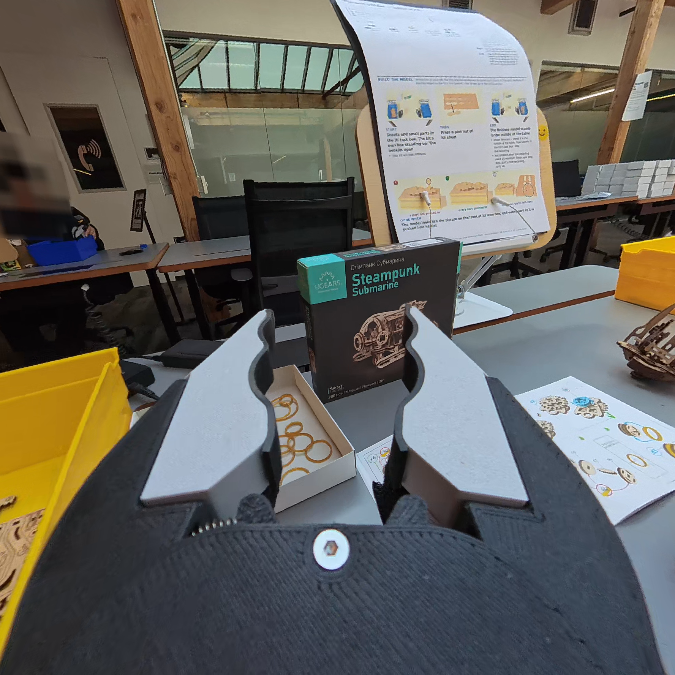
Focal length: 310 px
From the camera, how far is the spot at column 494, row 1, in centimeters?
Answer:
Seen from the camera, the spot at column 494, row 1 lies at a depth of 374.7 centimeters.
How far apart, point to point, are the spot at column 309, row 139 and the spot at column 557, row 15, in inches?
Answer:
The Euclidean distance from the spot at column 309, row 139 to the spot at column 557, row 15 measures 149.4 inches.
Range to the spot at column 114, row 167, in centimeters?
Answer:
The estimated depth of the spot at column 114, row 167 from the camera is 355.3 centimeters.
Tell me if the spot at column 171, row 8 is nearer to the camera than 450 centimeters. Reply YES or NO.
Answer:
YES.
